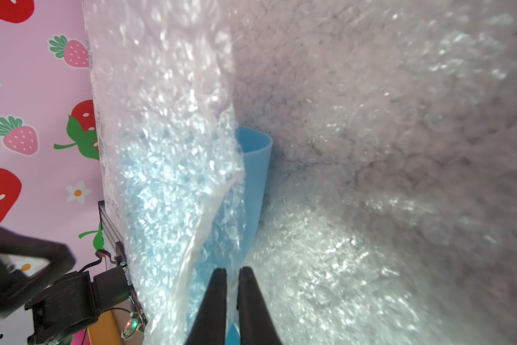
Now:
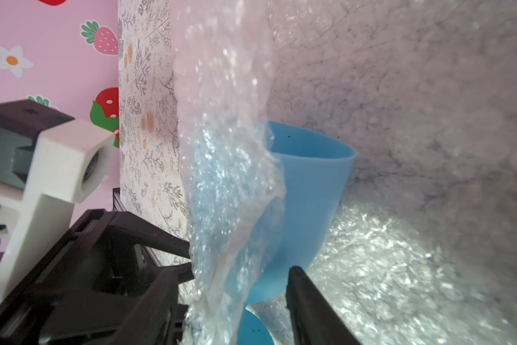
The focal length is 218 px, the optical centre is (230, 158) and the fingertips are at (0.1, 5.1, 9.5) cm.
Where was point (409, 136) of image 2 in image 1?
[324, 127]
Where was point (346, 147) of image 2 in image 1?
[265, 137]
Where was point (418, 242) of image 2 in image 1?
[340, 227]
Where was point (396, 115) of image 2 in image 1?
[311, 107]
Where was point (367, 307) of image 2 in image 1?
[306, 294]
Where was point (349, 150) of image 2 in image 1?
[268, 140]
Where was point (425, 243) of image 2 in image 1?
[346, 227]
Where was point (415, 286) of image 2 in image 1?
[343, 270]
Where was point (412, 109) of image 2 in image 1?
[323, 101]
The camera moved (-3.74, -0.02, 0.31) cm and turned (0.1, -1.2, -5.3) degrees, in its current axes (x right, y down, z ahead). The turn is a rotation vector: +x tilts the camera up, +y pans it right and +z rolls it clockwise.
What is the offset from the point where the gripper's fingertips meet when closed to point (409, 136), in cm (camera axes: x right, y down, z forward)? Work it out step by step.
Match in image 1: (324, 127)
Lens distortion: small
Without the rotation = (324, 127) rotated by (-0.1, 1.2, 5.3) degrees = (332, 136)
Disparity in x = 332 - 409 = -77 px
Pixels from centre = 332 - 230 = 102 px
Depth = (focal length · move right - pixels from centre · move ahead) / disparity = (218 · (-3.74) - 102 · 0.31) / (-77) = (-815.32 - 31.62) / (-77) = -846.94 / (-77) = 11.0 cm
Right of the camera = (x - centre x) · depth / focal length = (409 - 230) · 11.0 / 218 = 9.0 cm
Down from the camera = (y - centre y) · depth / focal length = (136 - 158) · 11.0 / 218 = -1.1 cm
From the fingertips = (right, down, depth) - fingertips = (9.0, -1.1, 11.0) - (0.1, 5.1, 9.5) = (8.9, -6.2, 1.5) cm
Between the fingers? no
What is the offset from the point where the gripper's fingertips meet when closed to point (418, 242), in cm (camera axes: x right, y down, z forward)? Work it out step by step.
Match in image 1: (340, 227)
Lens distortion: small
Without the rotation = (340, 227) rotated by (-0.1, 1.2, 5.3) degrees = (339, 238)
Disparity in x = 339 - 418 = -79 px
Pixels from centre = 339 - 230 = 109 px
Depth = (focal length · move right - pixels from centre · move ahead) / disparity = (218 · (-3.74) - 109 · 0.31) / (-79) = (-815.32 - 33.79) / (-79) = -849.11 / (-79) = 10.7 cm
Right of the camera ≈ 9.2 cm
Down from the camera ≈ 3.8 cm
From the fingertips = (right, down, depth) - fingertips = (9.2, 3.8, 10.7) - (0.1, 5.1, 9.5) = (9.1, -1.3, 1.2) cm
Between the fingers? no
